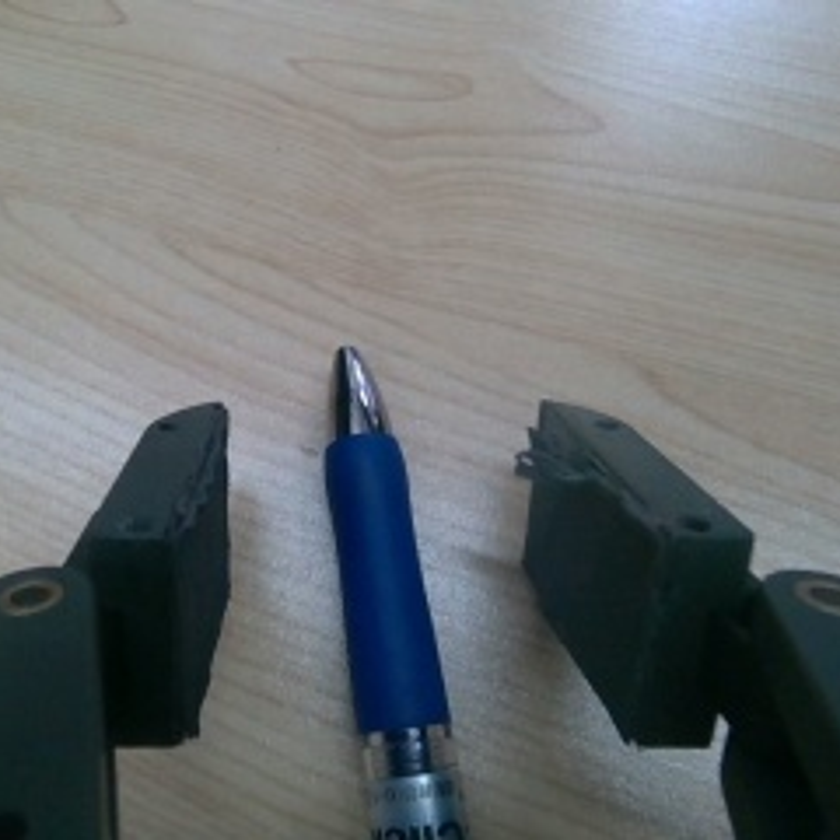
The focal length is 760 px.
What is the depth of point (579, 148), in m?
0.139
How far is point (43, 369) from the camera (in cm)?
12.5
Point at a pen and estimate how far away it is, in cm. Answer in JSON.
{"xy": [414, 796], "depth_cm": 8.8}
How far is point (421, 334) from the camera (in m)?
0.125
